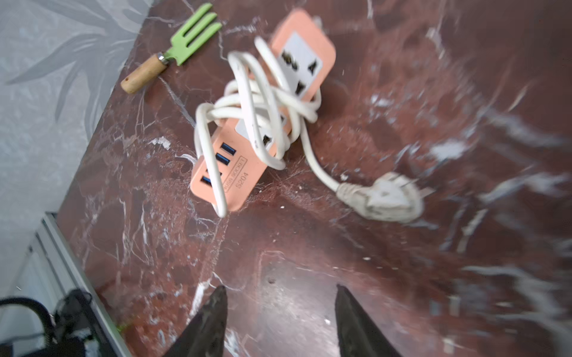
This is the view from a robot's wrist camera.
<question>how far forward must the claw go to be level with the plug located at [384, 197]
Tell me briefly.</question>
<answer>The axial distance from the jaws to the plug located at [384, 197] is 5.5cm.</answer>
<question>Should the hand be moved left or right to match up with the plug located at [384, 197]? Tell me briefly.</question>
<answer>Aligning the TCP with the plug located at [384, 197] requires a shift to the right.</answer>
